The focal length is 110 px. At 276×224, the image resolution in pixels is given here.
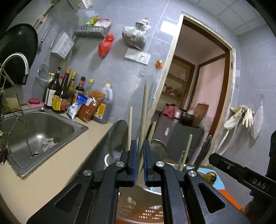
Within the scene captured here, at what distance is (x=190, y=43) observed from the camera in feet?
4.791

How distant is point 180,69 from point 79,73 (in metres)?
2.037

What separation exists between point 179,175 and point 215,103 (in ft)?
4.872

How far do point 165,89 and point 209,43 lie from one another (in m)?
1.284

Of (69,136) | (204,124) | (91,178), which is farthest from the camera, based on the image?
(204,124)

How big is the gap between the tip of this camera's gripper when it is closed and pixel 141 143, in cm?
1.0

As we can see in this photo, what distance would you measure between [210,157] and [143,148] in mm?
114

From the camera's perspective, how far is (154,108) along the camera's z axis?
2.467 feet

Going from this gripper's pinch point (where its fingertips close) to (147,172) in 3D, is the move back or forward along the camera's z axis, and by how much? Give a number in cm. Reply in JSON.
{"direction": "back", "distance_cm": 5.8}

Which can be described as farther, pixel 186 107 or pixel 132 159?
pixel 186 107

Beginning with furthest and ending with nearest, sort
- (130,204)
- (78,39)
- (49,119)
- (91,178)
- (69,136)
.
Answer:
(78,39), (49,119), (69,136), (130,204), (91,178)

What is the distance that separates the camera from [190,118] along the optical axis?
4.253ft

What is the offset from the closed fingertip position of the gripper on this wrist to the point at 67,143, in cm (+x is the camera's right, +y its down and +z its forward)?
(-24.4, 5.9, 16.7)

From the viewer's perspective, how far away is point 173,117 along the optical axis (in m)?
1.627

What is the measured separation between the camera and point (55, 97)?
0.460m

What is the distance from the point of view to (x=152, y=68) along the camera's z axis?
0.688m

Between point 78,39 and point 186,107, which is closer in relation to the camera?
point 78,39

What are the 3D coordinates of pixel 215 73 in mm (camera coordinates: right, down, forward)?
(1186, -665, 1204)

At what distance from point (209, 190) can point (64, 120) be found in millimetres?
589

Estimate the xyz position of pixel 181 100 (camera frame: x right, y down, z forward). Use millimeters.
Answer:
(872, -320, 2023)

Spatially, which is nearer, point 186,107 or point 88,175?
point 88,175

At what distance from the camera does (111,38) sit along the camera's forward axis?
584 millimetres

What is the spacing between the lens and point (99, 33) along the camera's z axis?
540mm

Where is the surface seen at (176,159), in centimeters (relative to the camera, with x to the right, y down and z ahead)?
(49.2, 55.0, 122.2)

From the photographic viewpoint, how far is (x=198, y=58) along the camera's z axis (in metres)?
1.799

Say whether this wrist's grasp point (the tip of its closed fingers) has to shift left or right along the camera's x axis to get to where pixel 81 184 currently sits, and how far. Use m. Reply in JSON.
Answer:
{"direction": "left", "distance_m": 0.038}

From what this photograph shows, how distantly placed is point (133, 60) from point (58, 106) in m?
0.572
